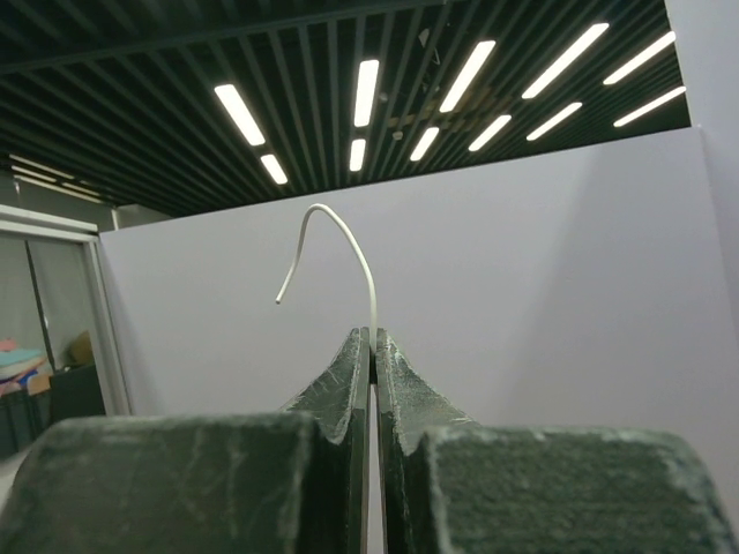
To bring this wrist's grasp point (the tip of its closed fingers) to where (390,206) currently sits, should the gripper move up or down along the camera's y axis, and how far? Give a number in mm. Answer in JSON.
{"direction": "up", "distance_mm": 150}

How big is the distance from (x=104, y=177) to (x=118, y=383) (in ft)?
12.462

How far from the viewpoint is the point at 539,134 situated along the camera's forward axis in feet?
14.711

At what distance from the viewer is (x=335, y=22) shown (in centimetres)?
223.8

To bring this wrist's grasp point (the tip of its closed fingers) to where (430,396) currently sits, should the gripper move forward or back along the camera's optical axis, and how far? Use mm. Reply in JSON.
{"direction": "back", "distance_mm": 61}

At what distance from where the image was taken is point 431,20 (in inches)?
95.33

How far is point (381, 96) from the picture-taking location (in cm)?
336.5

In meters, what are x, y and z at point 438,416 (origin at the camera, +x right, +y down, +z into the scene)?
(0.010, 0.023, 0.079)

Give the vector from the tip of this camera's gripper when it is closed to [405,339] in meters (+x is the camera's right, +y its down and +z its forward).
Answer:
(0.048, 0.077, 0.624)

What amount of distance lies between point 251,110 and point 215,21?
1.073 m

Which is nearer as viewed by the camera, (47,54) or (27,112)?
(47,54)

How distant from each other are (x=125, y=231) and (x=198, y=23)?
6.145 feet

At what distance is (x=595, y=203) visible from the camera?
799mm

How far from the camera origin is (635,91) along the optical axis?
4061 millimetres

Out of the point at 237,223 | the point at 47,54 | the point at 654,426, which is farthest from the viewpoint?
the point at 47,54

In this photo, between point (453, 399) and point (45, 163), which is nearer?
point (453, 399)

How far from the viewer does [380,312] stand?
30.31 inches

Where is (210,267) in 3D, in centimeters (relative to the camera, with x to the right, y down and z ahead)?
(-27.6, -2.8, 74.6)

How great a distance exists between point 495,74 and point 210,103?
6.775 ft

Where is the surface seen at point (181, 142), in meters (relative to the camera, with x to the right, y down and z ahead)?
(-1.504, -1.082, 3.449)

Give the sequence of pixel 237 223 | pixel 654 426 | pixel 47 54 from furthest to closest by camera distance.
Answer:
pixel 47 54 → pixel 654 426 → pixel 237 223

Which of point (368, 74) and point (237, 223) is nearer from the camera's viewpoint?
point (237, 223)

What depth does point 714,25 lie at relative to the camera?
0.742 meters

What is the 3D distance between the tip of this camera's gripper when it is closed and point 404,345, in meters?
0.632

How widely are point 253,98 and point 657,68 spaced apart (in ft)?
10.729

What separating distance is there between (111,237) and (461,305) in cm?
58.9

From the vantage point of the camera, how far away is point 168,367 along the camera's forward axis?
741mm
